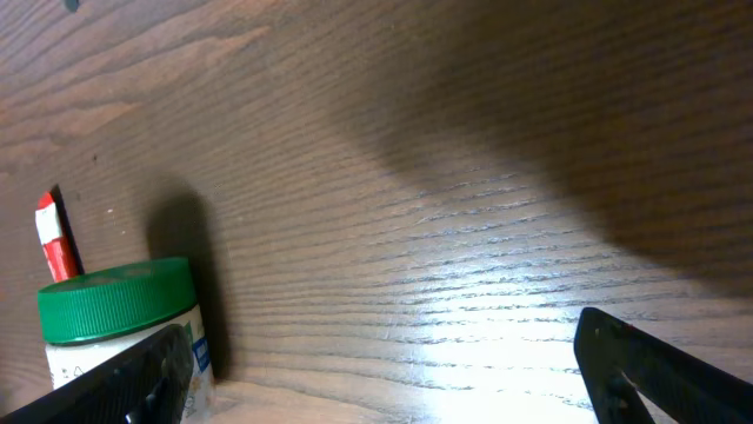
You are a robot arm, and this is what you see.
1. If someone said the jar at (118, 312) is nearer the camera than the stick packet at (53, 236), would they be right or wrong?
Right
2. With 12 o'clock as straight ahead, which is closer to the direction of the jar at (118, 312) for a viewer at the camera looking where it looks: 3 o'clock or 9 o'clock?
9 o'clock
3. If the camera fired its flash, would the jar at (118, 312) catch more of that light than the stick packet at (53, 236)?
Yes
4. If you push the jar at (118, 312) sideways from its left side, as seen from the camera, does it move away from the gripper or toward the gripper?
Toward the gripper
